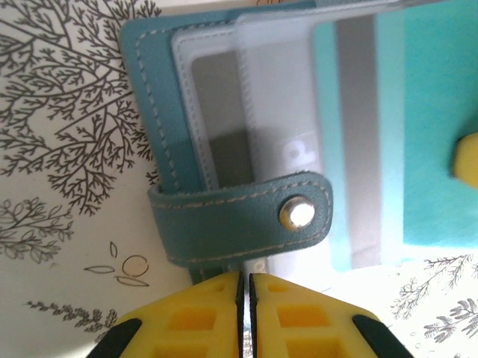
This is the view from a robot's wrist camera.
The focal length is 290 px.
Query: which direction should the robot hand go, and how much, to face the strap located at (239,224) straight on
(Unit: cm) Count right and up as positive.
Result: (-0.2, 3.0)
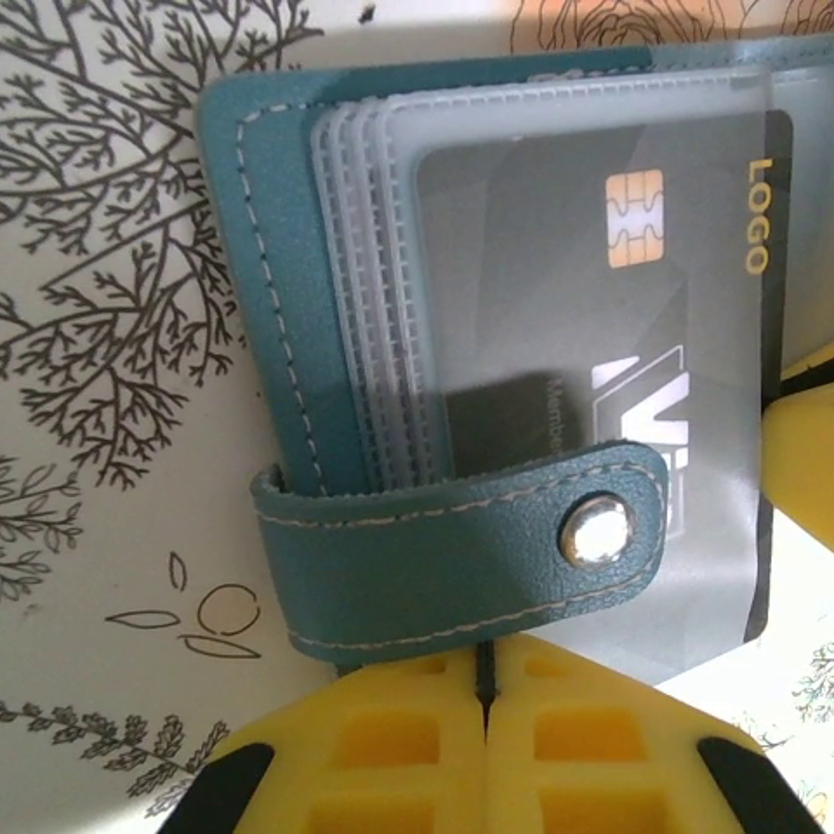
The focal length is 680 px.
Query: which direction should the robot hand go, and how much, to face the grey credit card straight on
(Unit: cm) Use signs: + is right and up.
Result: (1.5, 4.2)
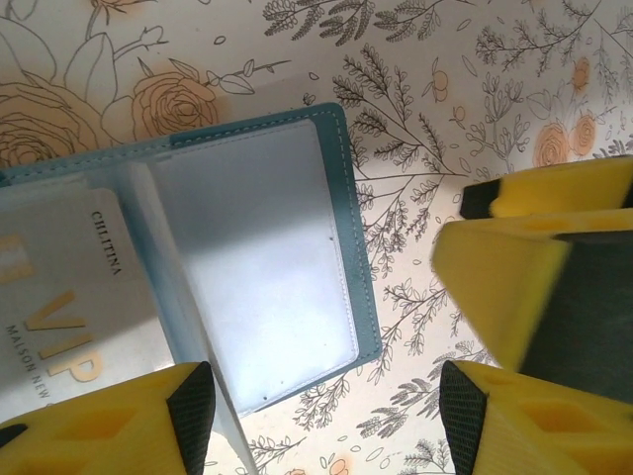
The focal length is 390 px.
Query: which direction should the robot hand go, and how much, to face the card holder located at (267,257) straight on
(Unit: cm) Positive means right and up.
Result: (-2.0, 0.7)
